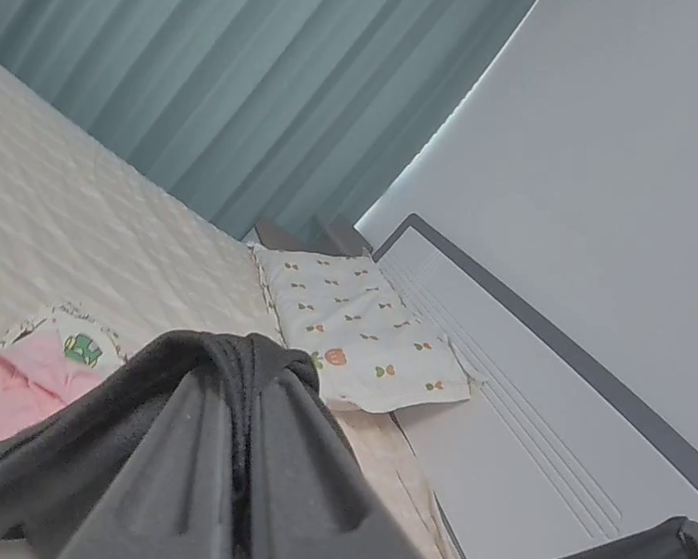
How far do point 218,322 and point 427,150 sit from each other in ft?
4.073

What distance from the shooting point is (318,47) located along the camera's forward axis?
1.420 meters

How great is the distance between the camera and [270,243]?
5.290 feet

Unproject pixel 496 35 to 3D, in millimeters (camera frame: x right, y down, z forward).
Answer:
(704, -1007, 1621)

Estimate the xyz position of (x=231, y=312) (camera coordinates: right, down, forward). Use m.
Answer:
(-0.257, 0.081, 0.924)

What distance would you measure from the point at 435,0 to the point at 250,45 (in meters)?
0.801

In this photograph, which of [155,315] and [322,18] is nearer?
[155,315]

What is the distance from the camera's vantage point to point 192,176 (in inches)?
59.75

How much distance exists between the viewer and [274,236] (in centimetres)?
168.5

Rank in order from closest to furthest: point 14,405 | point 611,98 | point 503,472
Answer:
point 14,405, point 503,472, point 611,98

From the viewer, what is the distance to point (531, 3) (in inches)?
62.94

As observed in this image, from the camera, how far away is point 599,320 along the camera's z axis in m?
0.874

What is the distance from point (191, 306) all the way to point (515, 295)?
776 millimetres

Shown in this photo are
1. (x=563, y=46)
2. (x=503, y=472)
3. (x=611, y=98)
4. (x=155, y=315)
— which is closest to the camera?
(x=155, y=315)

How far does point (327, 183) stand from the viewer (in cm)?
175.0

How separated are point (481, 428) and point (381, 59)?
1.335 metres

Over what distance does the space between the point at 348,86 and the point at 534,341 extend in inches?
45.09

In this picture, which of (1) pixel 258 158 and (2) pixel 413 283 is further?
(1) pixel 258 158

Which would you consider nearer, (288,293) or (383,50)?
(288,293)

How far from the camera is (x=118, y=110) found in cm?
128.3

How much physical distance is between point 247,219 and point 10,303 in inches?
51.49

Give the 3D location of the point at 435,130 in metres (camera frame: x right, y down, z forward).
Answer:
(0.397, -0.624, 1.752)

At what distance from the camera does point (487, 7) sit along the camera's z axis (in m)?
1.550
